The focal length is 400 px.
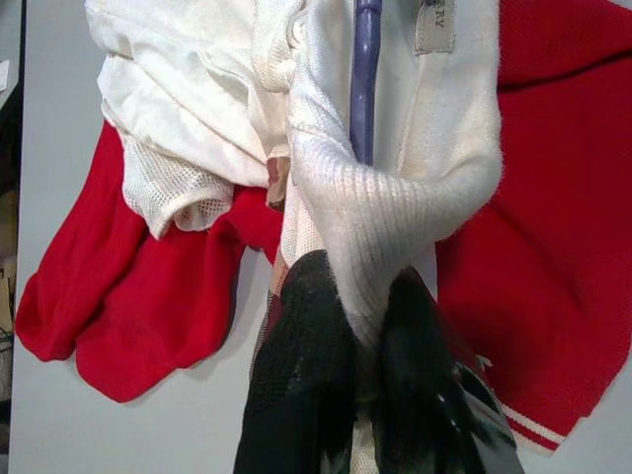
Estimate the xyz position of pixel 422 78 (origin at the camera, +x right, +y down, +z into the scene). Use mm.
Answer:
(30, -47, 112)

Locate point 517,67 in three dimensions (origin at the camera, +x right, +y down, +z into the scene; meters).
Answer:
(0.073, -0.064, 0.144)

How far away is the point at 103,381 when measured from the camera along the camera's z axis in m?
0.35

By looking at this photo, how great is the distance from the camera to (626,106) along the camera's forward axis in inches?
5.06

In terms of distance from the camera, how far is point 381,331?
0.204 ft

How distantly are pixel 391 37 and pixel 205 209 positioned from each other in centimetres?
16.6

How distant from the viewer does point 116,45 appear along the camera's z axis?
0.27 m

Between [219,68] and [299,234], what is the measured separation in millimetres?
158

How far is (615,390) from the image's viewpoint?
0.13m

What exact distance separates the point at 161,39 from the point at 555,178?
230 millimetres

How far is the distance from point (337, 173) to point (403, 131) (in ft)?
0.19

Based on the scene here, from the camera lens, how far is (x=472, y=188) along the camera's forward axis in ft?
0.22

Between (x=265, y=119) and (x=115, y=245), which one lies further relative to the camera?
(x=115, y=245)

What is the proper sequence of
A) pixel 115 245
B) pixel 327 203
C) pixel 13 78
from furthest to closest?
pixel 13 78, pixel 115 245, pixel 327 203

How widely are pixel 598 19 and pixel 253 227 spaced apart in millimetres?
172

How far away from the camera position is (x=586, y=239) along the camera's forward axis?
134 millimetres

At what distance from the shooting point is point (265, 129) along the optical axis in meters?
0.18

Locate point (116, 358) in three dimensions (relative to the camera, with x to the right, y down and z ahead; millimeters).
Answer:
(-169, 97, 334)

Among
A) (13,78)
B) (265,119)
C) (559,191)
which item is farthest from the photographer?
(13,78)

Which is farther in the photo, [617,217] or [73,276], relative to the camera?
[73,276]

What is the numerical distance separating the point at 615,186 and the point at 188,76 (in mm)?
217

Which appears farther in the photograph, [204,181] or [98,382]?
[98,382]

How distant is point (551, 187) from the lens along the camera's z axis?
13.9 centimetres
